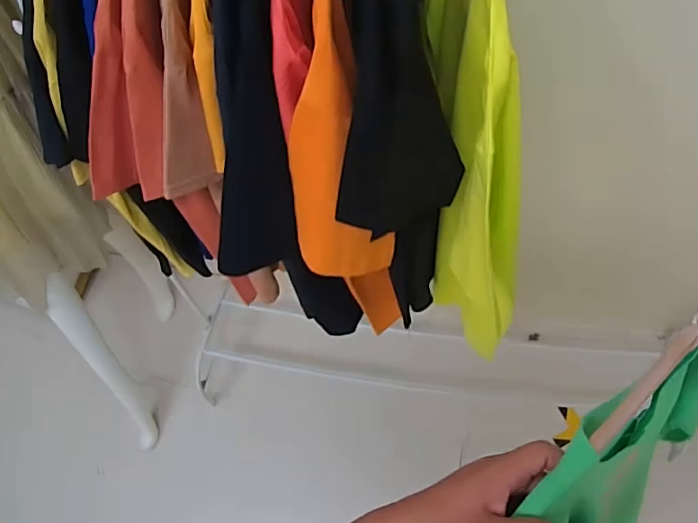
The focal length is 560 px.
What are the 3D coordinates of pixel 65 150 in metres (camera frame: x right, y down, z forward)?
(-0.370, -0.125, 0.629)

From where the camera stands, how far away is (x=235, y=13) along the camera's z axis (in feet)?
1.47

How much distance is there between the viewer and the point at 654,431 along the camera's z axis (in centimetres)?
56.8

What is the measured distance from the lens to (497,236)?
566 millimetres

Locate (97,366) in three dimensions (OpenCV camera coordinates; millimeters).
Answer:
(-707, 289, 1397)

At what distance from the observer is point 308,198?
545mm

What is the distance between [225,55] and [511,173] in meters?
0.29

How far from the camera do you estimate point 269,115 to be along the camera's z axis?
19.58 inches

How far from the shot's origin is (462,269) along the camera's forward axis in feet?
2.03

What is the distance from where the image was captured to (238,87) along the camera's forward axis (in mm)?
470

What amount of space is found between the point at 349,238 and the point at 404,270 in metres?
0.17

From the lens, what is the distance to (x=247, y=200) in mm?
536

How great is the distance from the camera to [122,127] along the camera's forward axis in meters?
0.56

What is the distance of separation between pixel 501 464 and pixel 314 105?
1.053 feet

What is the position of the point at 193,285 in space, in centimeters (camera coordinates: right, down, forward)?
(-42.2, 6.9, 145.0)

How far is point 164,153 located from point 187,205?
0.18 metres
